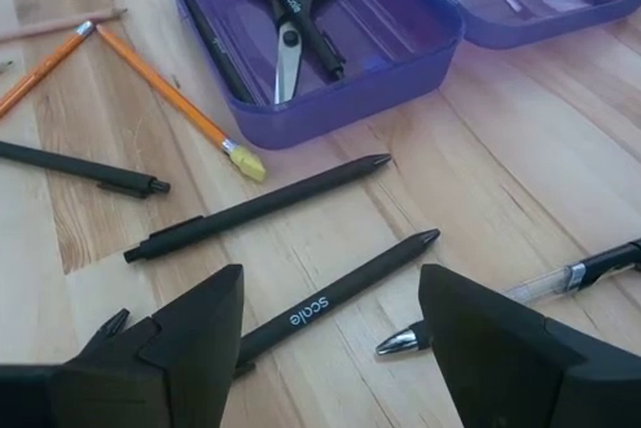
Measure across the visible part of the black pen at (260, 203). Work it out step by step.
True size ~ 14.5 cm
Edges: (124, 257), (388, 154)
Size in the image = sqrt((388 - 124)**2 + (257 - 154)**2) = 283 px
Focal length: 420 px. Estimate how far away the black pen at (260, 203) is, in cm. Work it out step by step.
Depth = focal length * true size / size in the image = 420 * 14.5 / 283 = 21.5 cm
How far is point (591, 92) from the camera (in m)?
0.242
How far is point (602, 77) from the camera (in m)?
0.248
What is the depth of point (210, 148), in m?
0.246
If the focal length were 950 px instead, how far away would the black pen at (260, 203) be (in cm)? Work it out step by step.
Depth = focal length * true size / size in the image = 950 * 14.5 / 283 = 48.7 cm
